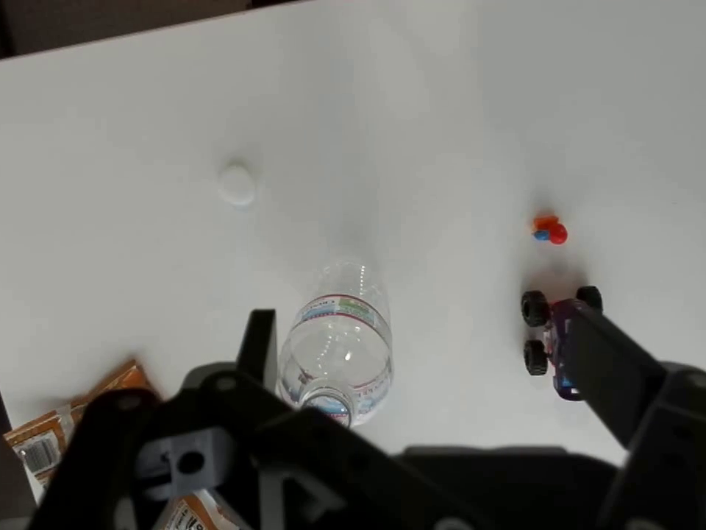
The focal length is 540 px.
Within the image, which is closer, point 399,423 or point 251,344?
point 251,344

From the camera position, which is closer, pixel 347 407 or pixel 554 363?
pixel 347 407

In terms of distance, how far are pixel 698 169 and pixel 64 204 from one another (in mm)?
480

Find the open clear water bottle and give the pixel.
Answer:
[340, 332]

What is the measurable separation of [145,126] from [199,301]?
143 mm

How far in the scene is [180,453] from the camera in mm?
110

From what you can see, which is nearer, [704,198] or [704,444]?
[704,444]

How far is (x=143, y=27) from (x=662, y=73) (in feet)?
3.296

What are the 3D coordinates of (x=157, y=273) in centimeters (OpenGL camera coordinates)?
(-16.0, -0.7, -43.1)

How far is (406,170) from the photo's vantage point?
40.8cm

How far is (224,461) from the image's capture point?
0.376ft

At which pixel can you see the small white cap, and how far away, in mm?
[237, 185], 413 mm

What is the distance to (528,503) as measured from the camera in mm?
86

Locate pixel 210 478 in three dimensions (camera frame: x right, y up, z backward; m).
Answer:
(-0.031, -0.046, -0.114)

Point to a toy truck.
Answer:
(557, 347)

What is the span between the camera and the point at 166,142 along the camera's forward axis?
0.410m

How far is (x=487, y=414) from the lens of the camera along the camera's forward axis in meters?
0.453

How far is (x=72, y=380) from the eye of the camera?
17.80 inches

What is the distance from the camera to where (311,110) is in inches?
15.76

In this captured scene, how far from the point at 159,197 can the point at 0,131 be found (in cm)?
13.7
